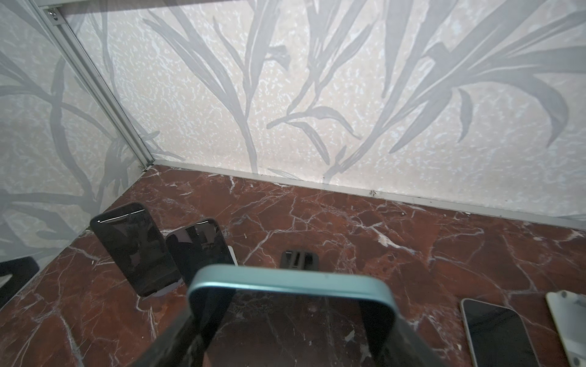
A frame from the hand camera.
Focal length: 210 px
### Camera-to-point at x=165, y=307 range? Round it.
Around 36 centimeters.

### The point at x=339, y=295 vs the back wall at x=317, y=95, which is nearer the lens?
The point at x=339, y=295.

